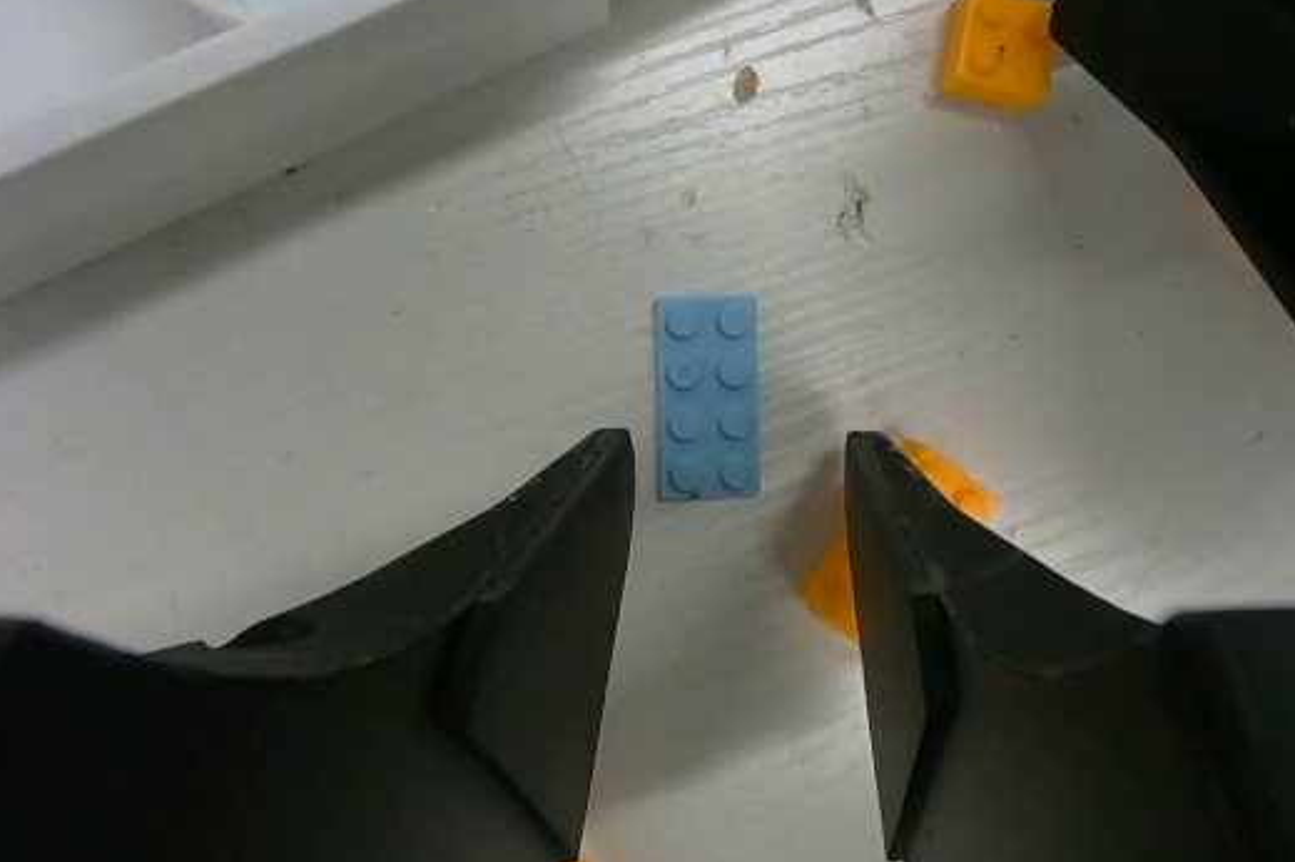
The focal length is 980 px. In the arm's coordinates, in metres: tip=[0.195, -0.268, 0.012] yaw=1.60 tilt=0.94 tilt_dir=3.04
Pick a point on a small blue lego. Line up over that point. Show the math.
Small blue lego: at (711, 412)
Where the gripper would land: (746, 448)
Error right in the image ≈ -0.006 m
Error up in the image ≈ 0.006 m
Image right, in the arm's axes = (cos(yaw), sin(yaw)) = (cos(1.60), sin(1.60)) = (-0.029, 1.000)
Image up, in the arm's axes = (-sin(yaw), cos(yaw)) = (-1.000, -0.029)
Move = error right · image right + error up · image up = -0.006 · (-0.029, 1.000) + 0.006 · (-1.000, -0.029) = (-0.006, -0.006) m
Target = tip + move = (0.195, -0.268) + (-0.006, -0.006) = (0.189, -0.274) m
Distance to move = √((-0.006)² + (-0.006)²) = 0.008 m
Lined up to begin with (within 0.02 m)? 0.008 < 0.02, so yes
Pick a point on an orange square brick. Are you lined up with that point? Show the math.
Orange square brick: at (997, 63)
Where the gripper would land: (746, 448)
Error right in the image ≈ 0.039 m
Error up in the image ≈ 0.061 m
Image right, in the arm's axes = (cos(yaw), sin(yaw)) = (cos(1.60), sin(1.60)) = (-0.029, 1.000)
Image up, in the arm's axes = (-sin(yaw), cos(yaw)) = (-1.000, -0.029)
Move = error right · image right + error up · image up = 0.039 · (-0.029, 1.000) + 0.061 · (-1.000, -0.029) = (-0.062, 0.037) m
Target = tip + move = (0.195, -0.268) + (-0.062, 0.037) = (0.133, -0.231) m
Distance to move = √((-0.062)² + 0.037²) = 0.072 m
Lined up (within 0.02 m)? 0.072 ≥ 0.02, so no
